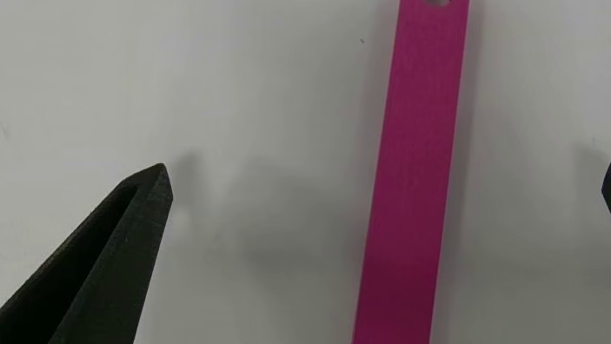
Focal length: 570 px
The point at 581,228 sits 14 centimetres from the camera.
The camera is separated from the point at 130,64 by 15 centimetres.
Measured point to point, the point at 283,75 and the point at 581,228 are 9 centimetres apart.
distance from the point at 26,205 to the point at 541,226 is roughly 13 centimetres
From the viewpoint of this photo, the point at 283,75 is 15 centimetres away.
